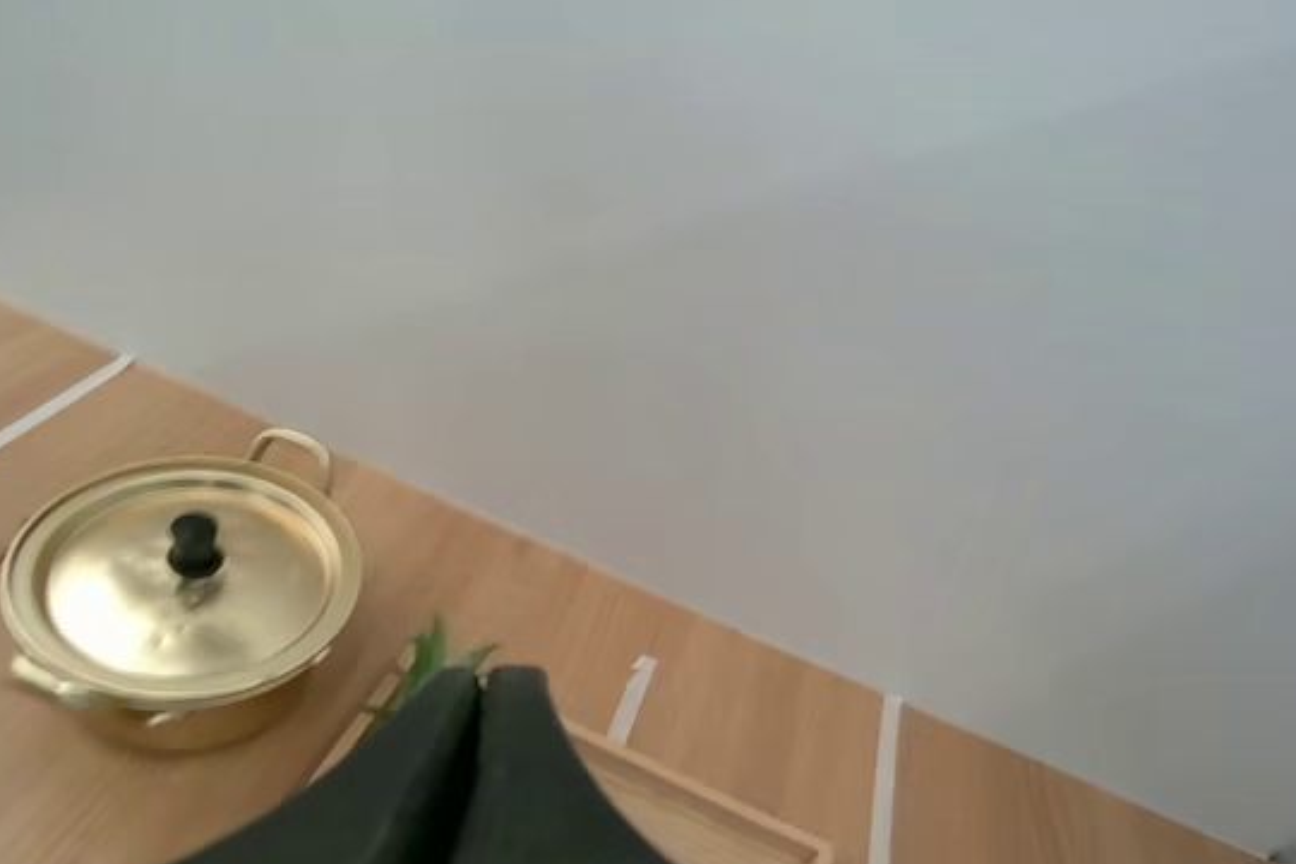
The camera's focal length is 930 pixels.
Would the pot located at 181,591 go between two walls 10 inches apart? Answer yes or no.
Yes.
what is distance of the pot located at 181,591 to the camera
~463 millimetres.
